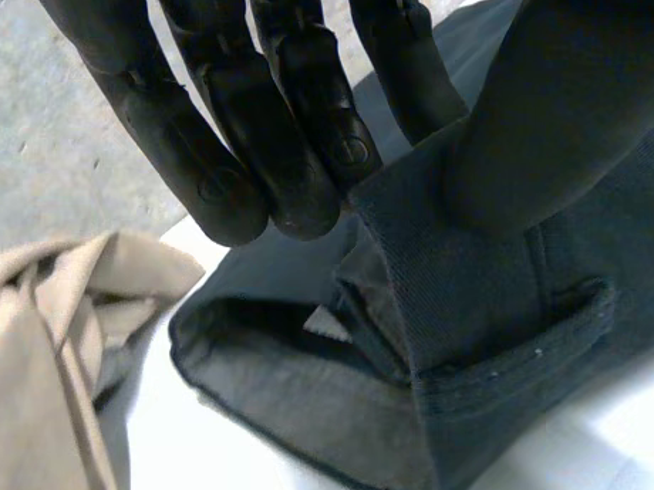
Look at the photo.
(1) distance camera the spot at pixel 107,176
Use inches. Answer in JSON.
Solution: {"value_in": 23.1}
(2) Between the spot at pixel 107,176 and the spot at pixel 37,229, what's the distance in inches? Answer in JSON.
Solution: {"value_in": 3.3}
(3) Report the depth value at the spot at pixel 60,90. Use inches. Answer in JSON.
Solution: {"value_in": 21.7}
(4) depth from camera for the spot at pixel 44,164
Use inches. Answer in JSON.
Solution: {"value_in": 22.1}
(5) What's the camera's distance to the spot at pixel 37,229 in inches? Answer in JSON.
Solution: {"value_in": 22.5}
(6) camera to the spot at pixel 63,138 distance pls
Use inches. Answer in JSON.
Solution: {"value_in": 22.1}
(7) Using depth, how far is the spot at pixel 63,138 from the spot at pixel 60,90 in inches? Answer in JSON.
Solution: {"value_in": 1.8}
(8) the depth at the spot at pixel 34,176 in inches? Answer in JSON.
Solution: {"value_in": 22.0}
